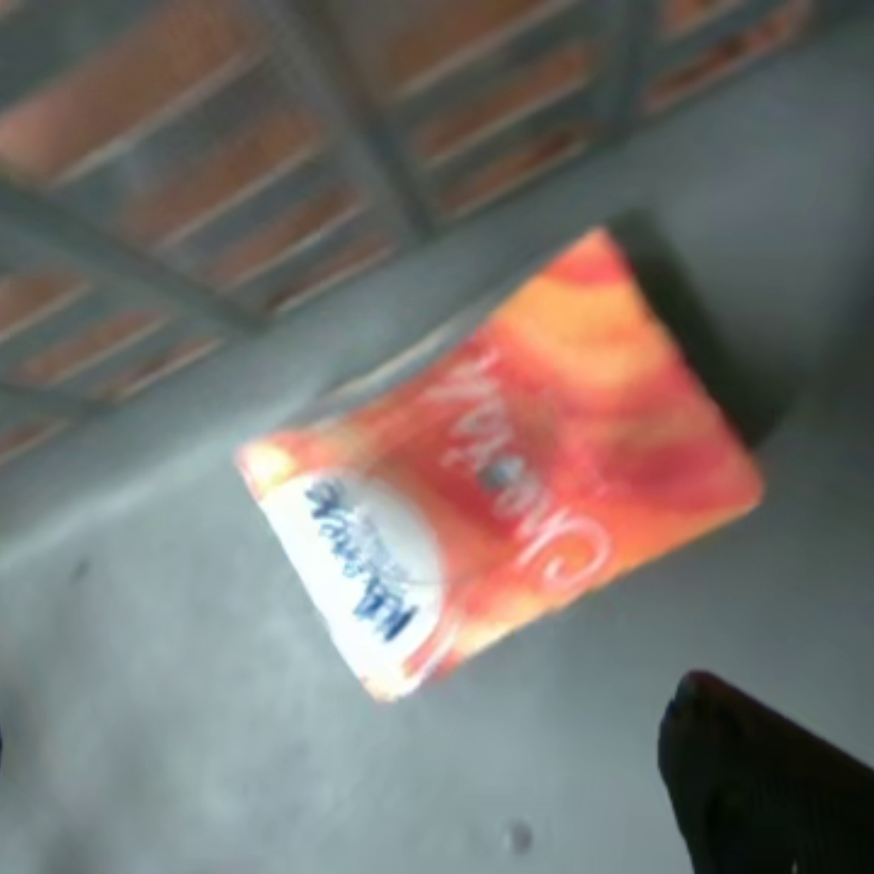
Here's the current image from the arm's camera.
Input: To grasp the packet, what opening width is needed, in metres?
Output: 0.045 m
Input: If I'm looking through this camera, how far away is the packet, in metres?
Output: 0.131 m
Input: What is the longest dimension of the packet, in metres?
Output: 0.072 m
